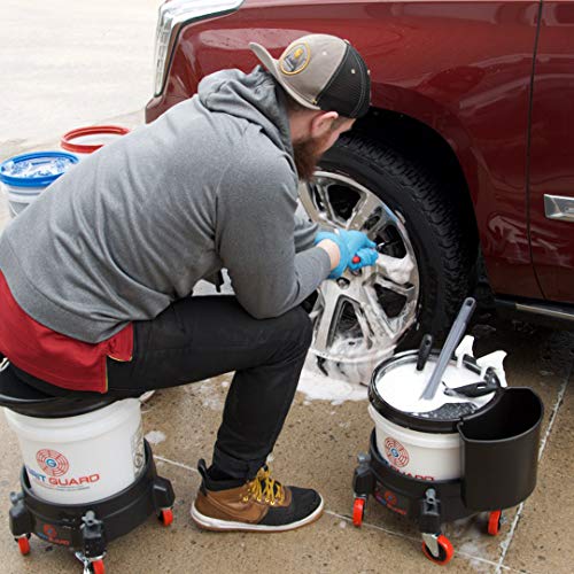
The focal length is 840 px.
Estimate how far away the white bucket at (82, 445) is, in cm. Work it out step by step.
Endpoints: (6, 418), (141, 418)
Real size ≈ 35.6 cm
Apparent size = 141 - 6 = 135 px
Distance from the camera = focal length × real size / apparent size = 840 × 35.6 / 135 = 221.5 cm
